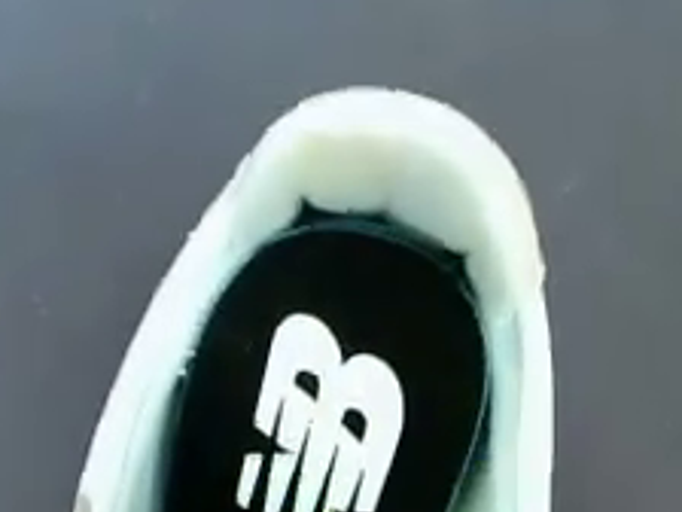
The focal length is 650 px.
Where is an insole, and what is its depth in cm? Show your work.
Pixel: (336, 382)
Opposite edges: (182, 397), (478, 436)
Size in the image = sqrt((478 - 182)^2 + (436 - 397)^2) = 299 px
Real size ≈ 5.7 cm
Distance from the camera = focal length * real size / size in the image = 650 * 5.7 / 299 = 12.4 cm
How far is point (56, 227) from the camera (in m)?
0.213
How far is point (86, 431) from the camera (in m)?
0.191
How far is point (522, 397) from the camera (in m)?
0.115
